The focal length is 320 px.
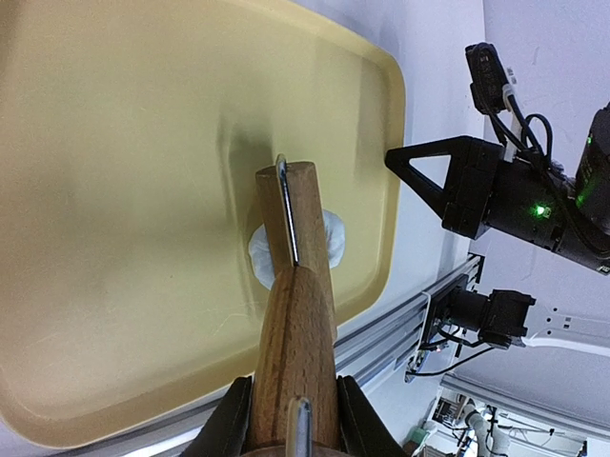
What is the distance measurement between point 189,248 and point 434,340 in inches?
17.95

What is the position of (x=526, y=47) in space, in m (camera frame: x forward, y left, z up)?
(0.500, -0.487, 0.373)

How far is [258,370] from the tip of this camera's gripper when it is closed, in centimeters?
1.7

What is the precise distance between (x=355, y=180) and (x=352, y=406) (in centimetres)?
19.0

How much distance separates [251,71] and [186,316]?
132 mm

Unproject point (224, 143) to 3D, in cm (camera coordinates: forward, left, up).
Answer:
(15.5, 3.6, 3.9)

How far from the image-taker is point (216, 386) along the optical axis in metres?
0.177

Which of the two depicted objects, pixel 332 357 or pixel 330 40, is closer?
pixel 332 357

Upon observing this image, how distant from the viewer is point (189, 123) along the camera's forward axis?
139 millimetres

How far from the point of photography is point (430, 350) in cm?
47.2

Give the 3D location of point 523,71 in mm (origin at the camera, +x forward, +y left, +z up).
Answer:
(515, -474, 315)

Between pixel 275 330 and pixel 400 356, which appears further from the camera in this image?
pixel 400 356

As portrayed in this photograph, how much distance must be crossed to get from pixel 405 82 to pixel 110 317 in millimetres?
299

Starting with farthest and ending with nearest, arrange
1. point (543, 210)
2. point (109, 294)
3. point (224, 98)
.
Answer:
point (543, 210)
point (224, 98)
point (109, 294)

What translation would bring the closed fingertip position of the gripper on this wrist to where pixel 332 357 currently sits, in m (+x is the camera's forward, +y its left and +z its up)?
(0.004, -0.011, 0.008)

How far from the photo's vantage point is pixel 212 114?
0.481ft

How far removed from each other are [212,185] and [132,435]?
147 millimetres

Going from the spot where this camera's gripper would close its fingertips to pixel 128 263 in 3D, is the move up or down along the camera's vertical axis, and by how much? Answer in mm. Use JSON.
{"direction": "up", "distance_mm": 34}

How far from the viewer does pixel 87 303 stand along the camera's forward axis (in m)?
0.117

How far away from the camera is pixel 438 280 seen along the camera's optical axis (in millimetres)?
463

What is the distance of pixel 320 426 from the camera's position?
0.212 ft

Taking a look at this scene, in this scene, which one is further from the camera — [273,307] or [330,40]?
[330,40]

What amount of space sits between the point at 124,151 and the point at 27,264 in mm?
62

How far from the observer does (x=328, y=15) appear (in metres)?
0.189

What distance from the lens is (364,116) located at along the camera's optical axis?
237 millimetres

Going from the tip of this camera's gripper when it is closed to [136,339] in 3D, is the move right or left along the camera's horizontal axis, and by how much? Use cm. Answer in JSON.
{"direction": "left", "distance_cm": 7.8}

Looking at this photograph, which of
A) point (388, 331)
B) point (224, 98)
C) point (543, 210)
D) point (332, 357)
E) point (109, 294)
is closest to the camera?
point (332, 357)
